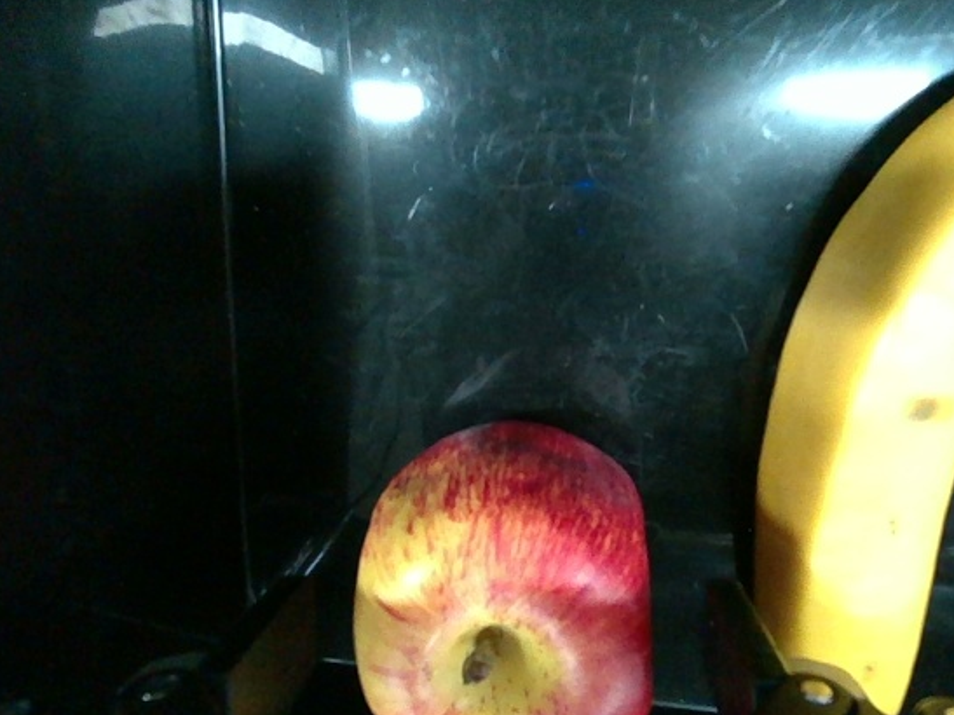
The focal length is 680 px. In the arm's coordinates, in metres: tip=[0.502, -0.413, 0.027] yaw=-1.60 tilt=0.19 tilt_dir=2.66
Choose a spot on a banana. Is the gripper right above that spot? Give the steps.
Banana: at (895, 408)
Spot straight below the gripper: (509, 616)
Offset right in the image: about 0.080 m
Offset up in the image: about 0.057 m
Image right, in the arm's axes = (cos(yaw), sin(yaw)) = (cos(-1.60), sin(-1.60)) = (-0.029, -1.000)
Image up, in the arm's axes = (-sin(yaw), cos(yaw)) = (1.000, -0.029)
Move = offset right * image right + offset up * image up = 0.080 * (-0.029, -1.000) + 0.057 * (1.000, -0.029) = (0.055, -0.082) m
New position = tip + move = (0.502, -0.413) + (0.055, -0.082) = (0.557, -0.495) m
Length of the move = sqrt(0.055^2 + (-0.082)^2) = 0.099 m
Lined up (within 0.02 m)? 0.099 >= 0.02, so no
